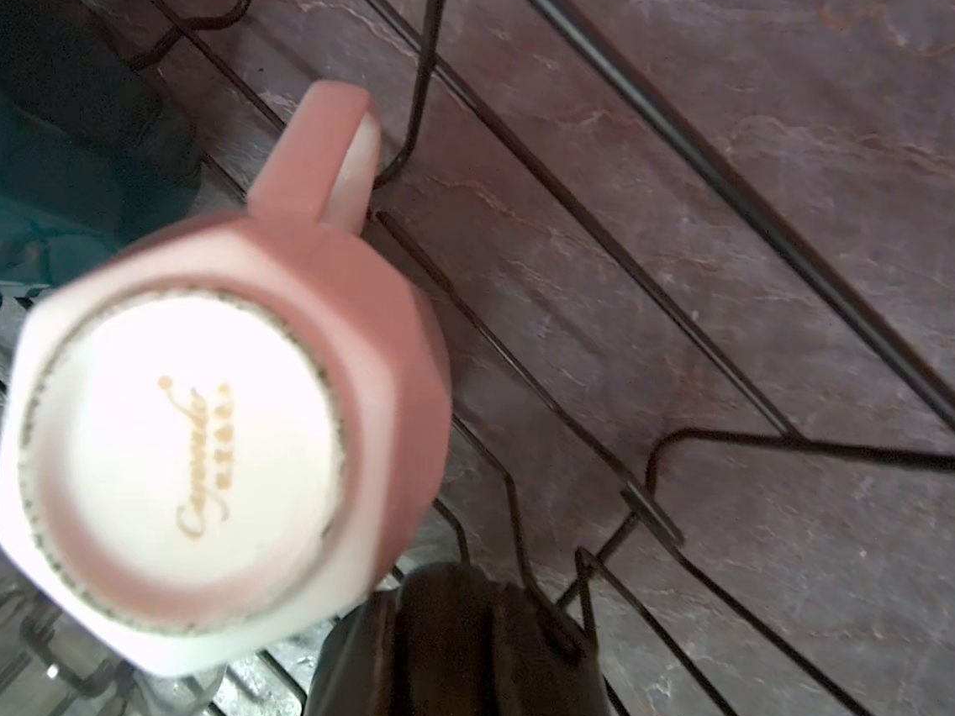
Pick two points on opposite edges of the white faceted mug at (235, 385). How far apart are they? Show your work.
True size ≈ 5.8 cm
Endpoints: (128, 249), (384, 573)
Size in pixels = √((384 − 128)² + (573 − 249)²) = 413 px
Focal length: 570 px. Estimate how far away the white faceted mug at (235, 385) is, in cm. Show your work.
Depth = focal length × true size ÷ size in pixels = 570 × 5.8 ÷ 413 = 8.0 cm
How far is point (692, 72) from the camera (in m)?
0.221
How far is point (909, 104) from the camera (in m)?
0.222
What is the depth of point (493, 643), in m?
0.078
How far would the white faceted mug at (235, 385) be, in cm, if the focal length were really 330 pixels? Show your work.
Depth = focal length × true size ÷ size in pixels = 330 × 5.8 ÷ 413 = 4.6 cm
